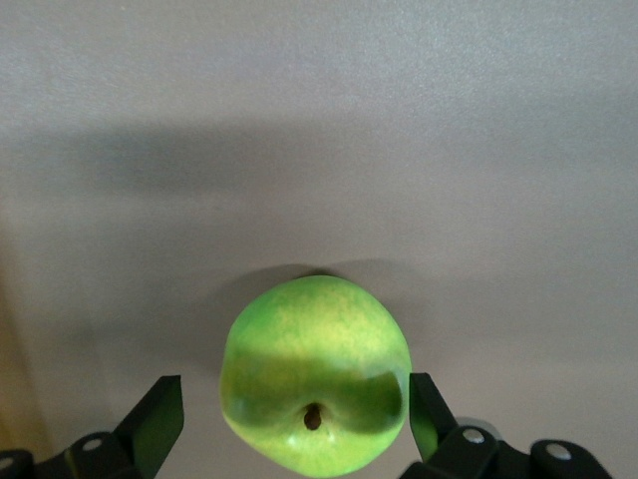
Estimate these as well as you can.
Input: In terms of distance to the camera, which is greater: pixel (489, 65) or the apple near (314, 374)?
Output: pixel (489, 65)
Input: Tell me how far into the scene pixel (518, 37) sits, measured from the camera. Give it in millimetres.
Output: 161 mm
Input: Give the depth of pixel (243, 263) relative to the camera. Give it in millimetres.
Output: 194 mm
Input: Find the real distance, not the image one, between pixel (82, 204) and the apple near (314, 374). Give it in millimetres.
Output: 138 mm
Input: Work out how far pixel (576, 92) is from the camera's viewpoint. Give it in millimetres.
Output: 168 mm
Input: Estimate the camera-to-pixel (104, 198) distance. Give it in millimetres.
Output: 182 mm
